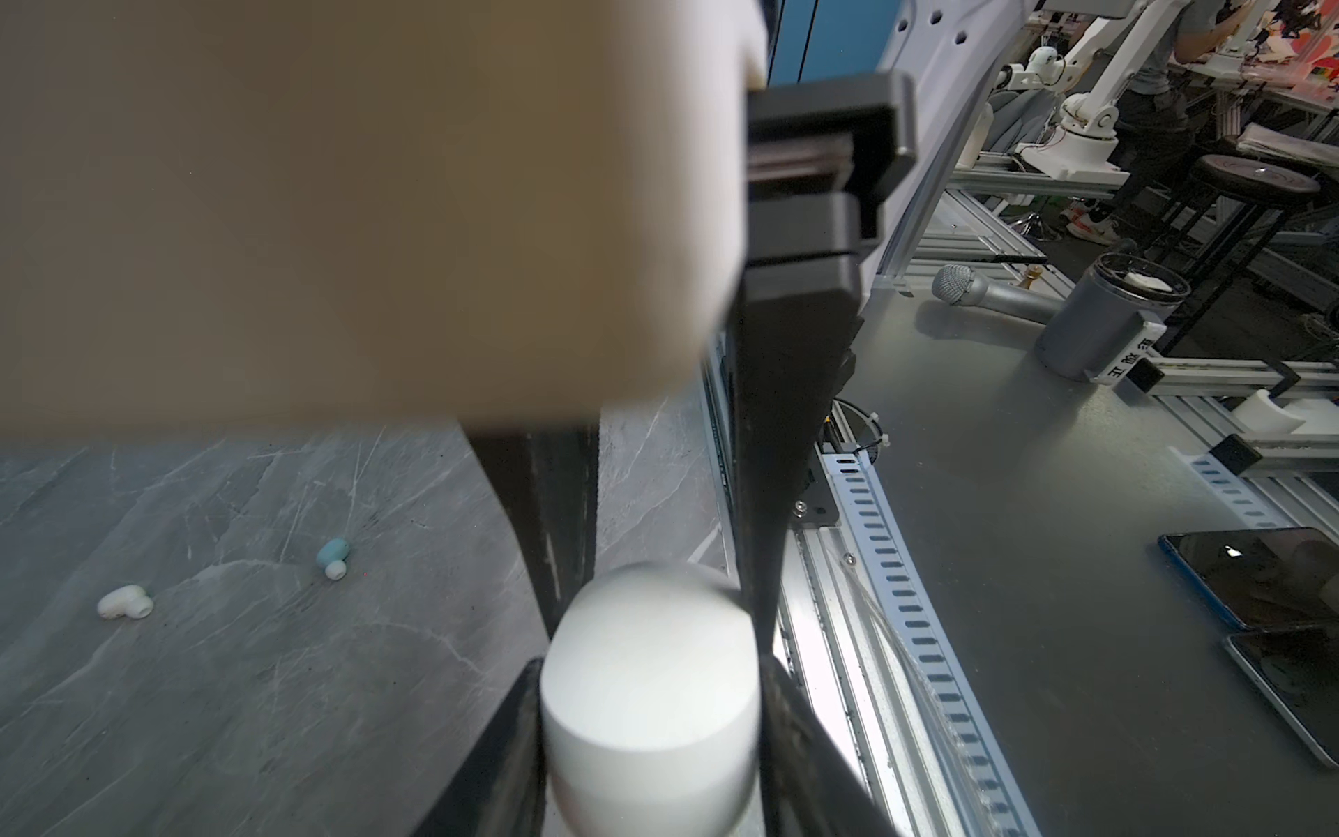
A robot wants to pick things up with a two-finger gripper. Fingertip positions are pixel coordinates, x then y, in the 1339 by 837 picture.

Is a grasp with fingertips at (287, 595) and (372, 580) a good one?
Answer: No

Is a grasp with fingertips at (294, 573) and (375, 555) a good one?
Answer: Yes

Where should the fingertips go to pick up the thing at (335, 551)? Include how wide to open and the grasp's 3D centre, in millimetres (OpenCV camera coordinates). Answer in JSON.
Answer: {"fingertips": [[305, 569], [365, 558]], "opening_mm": 38, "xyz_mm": [-226, 103, 334]}

